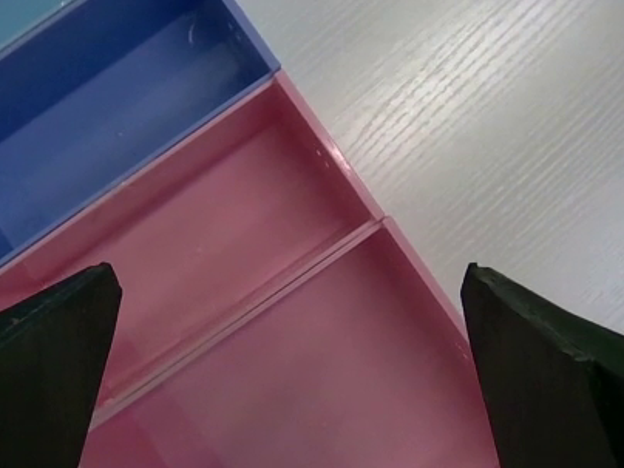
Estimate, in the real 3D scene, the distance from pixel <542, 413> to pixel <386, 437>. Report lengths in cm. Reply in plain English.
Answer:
Straight line: 23.2 cm.
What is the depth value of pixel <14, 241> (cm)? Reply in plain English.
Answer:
Around 32.0 cm.
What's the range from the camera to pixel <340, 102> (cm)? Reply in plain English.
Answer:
31.9 cm from the camera.
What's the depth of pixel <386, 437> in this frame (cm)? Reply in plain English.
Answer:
I'd estimate 31.9 cm.
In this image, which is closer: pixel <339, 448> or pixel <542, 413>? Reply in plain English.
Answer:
That would be pixel <542, 413>.
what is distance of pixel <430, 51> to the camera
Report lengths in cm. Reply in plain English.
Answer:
Its depth is about 31.7 cm.
